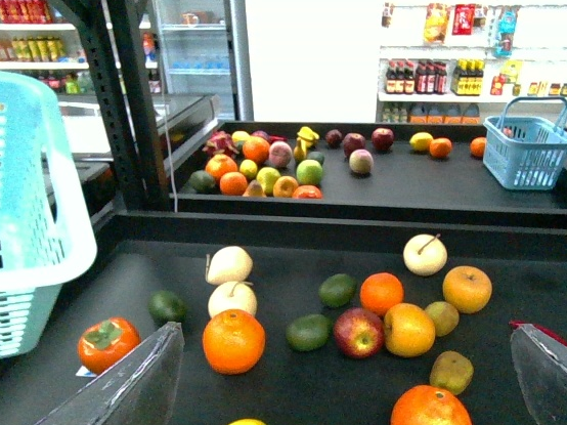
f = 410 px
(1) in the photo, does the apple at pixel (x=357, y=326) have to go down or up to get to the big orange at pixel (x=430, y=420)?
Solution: Down
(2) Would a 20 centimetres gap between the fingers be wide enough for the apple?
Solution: Yes
